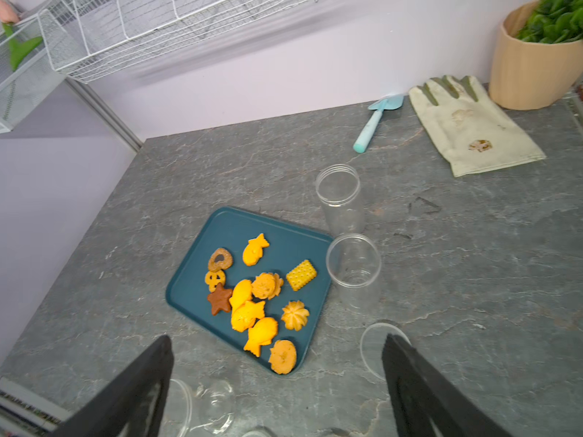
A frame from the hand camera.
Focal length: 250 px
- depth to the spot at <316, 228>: 48 cm
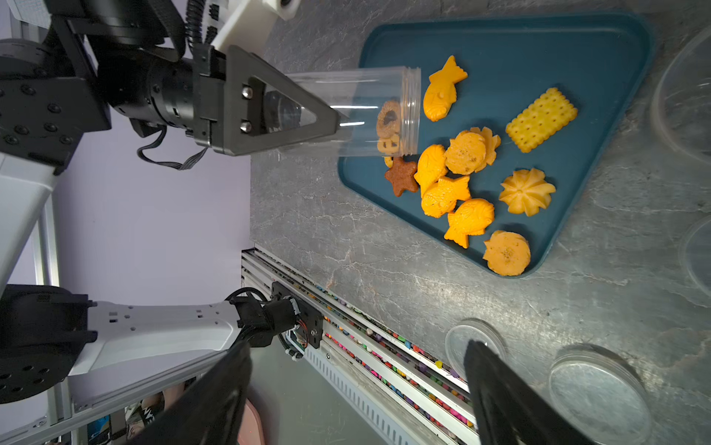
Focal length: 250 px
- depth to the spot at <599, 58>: 21 cm
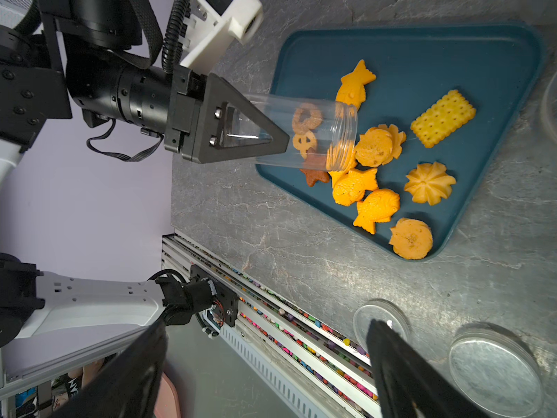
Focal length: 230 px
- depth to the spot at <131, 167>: 65 cm
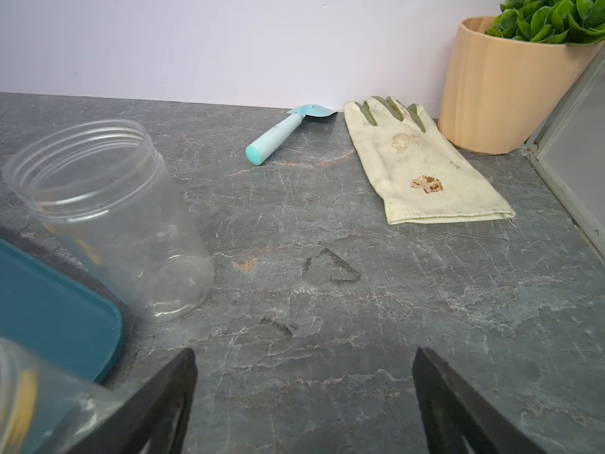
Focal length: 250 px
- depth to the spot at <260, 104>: 45 cm
